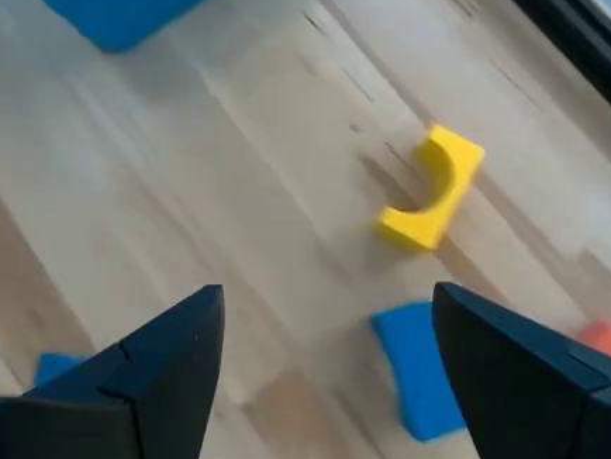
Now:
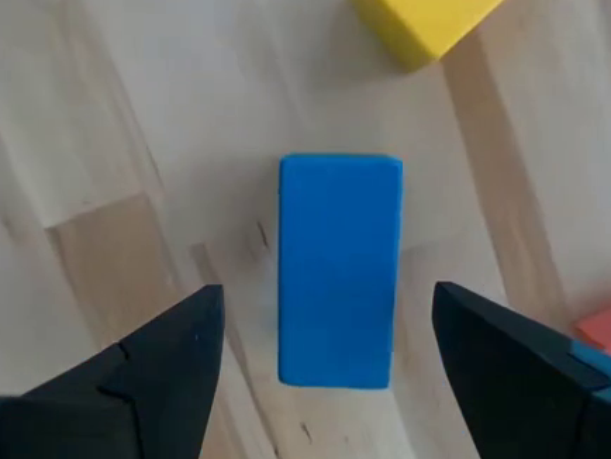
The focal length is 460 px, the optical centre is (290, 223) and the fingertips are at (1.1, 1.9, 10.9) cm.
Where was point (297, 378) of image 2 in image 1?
[428, 433]
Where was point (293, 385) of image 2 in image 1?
[423, 440]
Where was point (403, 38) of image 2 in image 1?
[409, 244]
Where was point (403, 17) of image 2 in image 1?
[407, 235]
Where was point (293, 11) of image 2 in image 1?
[344, 244]
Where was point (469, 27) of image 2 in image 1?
[439, 232]
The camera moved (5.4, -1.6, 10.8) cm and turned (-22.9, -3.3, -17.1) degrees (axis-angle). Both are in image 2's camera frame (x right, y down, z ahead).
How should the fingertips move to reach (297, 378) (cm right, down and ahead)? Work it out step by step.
Match in image 1: (428, 433)
Lens distortion: small
With the camera's turn undone = (428, 433) rotated by (22.9, 3.3, 17.1) degrees = (405, 271)
Disparity in x = 405 - 297 = 108 px
Pixels from centre = 405 - 290 = 115 px
Depth = (focal length × move right - pixels from centre × move ahead) / disparity = (460 × 5.4 - 115 × 10.8) / 108 = (2484 - 1242) / 108 = 1242 / 108 = 11.5 cm
Right of the camera = (x - centre x) × depth / focal length = (297 - 290) × 11.5 / 460 = 0.2 cm
Down from the camera = (y - centre y) × depth / focal length = (378 - 223) × 11.5 / 460 = 3.9 cm
From the fingertips = (right, down, depth) - fingertips = (0.2, 3.9, 11.5) - (1.1, 1.9, 10.9) = (-0.9, 2.0, 0.6) cm
Is that point where the fingertips would close? no
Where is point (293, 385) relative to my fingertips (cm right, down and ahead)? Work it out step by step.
Match in image 1: (423, 440)
Lens distortion: small
With the camera's turn undone = (423, 440) rotated by (22.9, 3.3, 17.1) degrees = (398, 275)
Disparity in y = 275 - 385 = -110 px
Pixels from centre = 275 - 223 = 52 px
Depth = (focal length × move down - pixels from centre × move ahead) / disparity = (460 × (-1.6) - 52 × 10.8) / (-110) = (-736 - 561.6) / (-110) = -1297.6 / (-110) = 11.8 cm
Right of the camera = (x - centre x) × depth / focal length = (293 - 290) × 11.8 / 460 = 0.1 cm
Down from the camera = (y - centre y) × depth / focal length = (385 - 223) × 11.8 / 460 = 4.2 cm
From the fingertips = (right, down, depth) - fingertips = (0.1, 4.2, 11.8) - (1.1, 1.9, 10.9) = (-1.0, 2.3, 0.9) cm
Is that point where the fingertips would close? no
